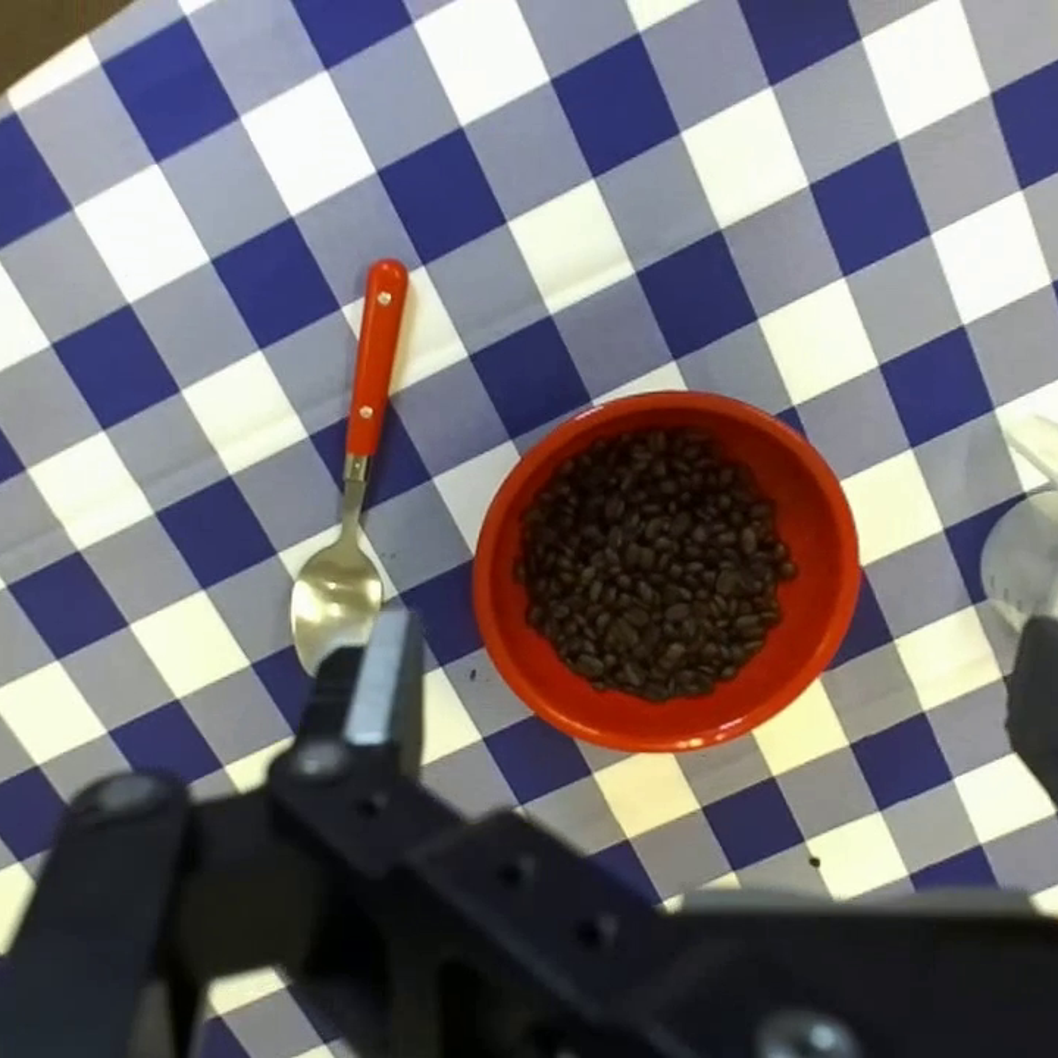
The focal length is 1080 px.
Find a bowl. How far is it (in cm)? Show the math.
Location: (816, 531)
Edges: (475, 572), (860, 572)
Size in the image = 860 - 475 = 385 px
True size ≈ 16.6 cm
Distance from the camera = focal length * true size / size in the image = 1080 * 16.6 / 385 = 46.6 cm
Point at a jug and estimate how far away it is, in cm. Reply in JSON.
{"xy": [1024, 554], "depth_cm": 48.7}
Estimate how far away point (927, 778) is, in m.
0.559
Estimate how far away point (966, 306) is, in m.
0.485
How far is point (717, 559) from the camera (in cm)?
49.4
